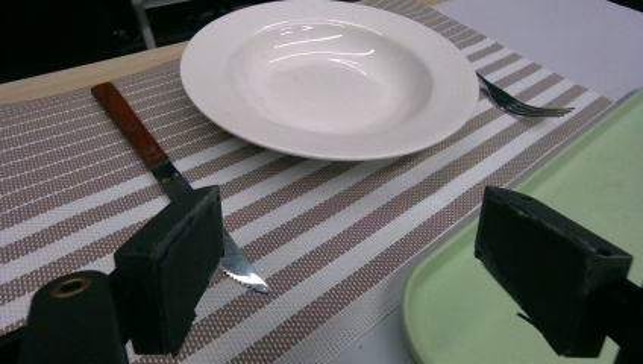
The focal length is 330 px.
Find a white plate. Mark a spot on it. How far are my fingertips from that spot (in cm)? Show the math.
Where the fingertips would meet: at (349, 204), depth ≈ 11.4 cm
White plate: at (326, 79), depth ≈ 26.9 cm
Ahead = object depth − fingertip depth = 26.9 − 11.4 = 15.5 cm
Right of the fingertips ≈ -0.5 cm
Down from the fingertips ≈ -9.2 cm
Straight-line distance = √(ahead² + right² + down²) = √(15.5² + (-0.5)² + (-9.2)²) = 18.0 cm
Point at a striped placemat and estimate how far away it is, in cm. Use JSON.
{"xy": [334, 223], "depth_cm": 18.7}
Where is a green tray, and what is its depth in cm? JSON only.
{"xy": [464, 329], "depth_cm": 15.3}
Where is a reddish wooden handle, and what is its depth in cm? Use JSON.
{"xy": [109, 99], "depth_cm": 23.2}
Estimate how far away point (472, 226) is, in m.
0.176
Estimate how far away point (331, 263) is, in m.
0.172
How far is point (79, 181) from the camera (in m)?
0.194
